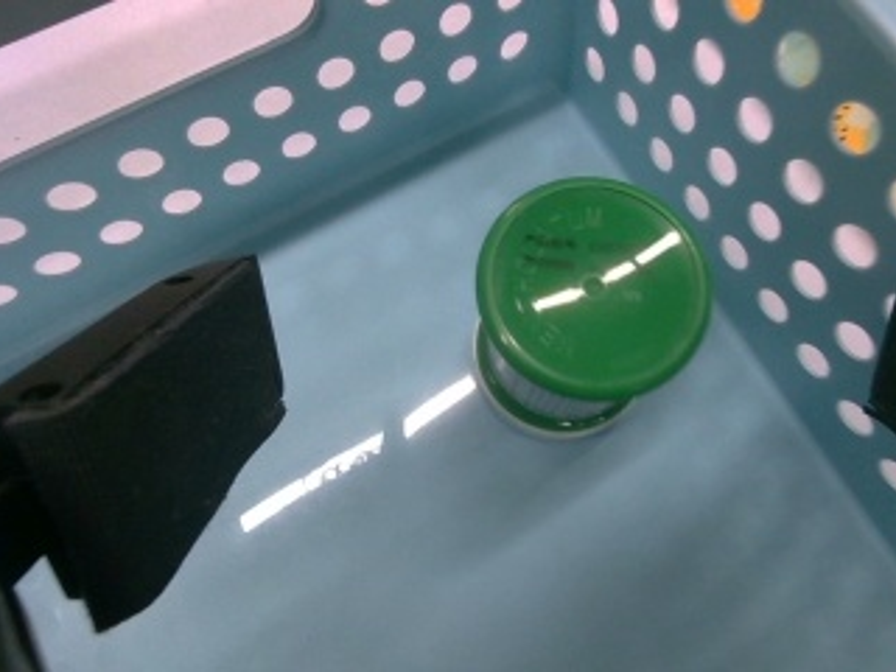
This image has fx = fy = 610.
How far back from the lens is the little green-capped jar located at (586, 317) (centimetres)? No need to be exact. Just the number. -> 10
In the real world, how wide is the little green-capped jar located at (586, 317) (centimetres)? No need to be exact. Just the number. -> 4
Depth to the light blue perforated basket located at (782, 281), please. (Unit: centimetres) No need to be exact. Just the number. -> 13
How far is the light blue perforated basket located at (782, 281) to the little green-capped jar located at (586, 317) (centimetres)? No need to be exact. Just the number. -> 6
